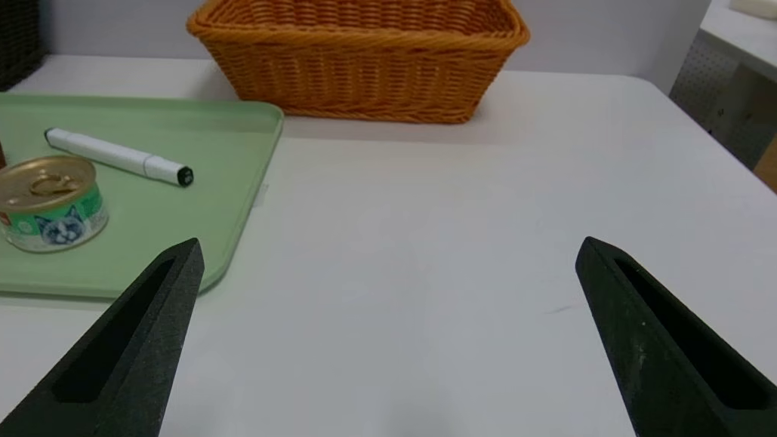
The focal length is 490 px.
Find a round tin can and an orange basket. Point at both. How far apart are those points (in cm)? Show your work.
Round tin can: pixel (41, 195), depth ~ 30.4 cm
Orange basket: pixel (353, 59), depth ~ 41.1 cm
Offset across the image ~ 23.7 cm
Depth offset = 41.1 - 30.4 = 10.7 cm
Total distance = sqrt(offset across the image**2 + depth offset**2) = sqrt(23.7**2 + 10.7**2) = 26.0 cm
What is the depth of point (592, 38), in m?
0.559
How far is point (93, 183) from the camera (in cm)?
31.7
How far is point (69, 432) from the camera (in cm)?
6.7
